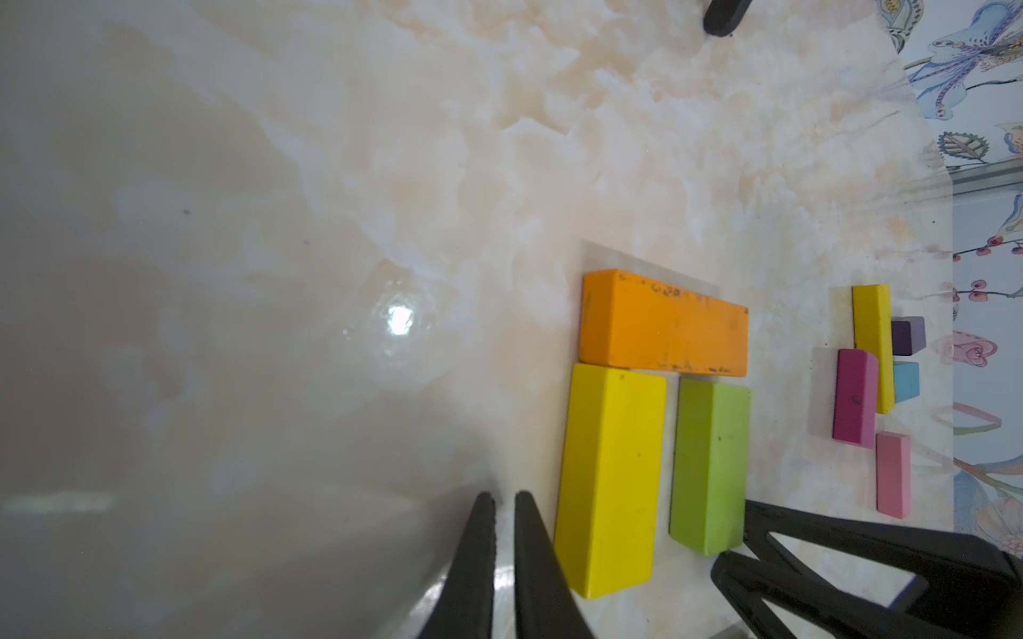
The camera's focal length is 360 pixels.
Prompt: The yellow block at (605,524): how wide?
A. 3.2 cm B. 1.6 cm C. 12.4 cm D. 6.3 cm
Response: A

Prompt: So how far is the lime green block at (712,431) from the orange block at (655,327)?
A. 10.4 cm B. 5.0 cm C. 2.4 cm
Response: B

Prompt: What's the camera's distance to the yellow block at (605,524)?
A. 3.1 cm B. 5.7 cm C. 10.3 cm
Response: C

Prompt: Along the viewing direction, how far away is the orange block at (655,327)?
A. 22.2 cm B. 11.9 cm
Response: B

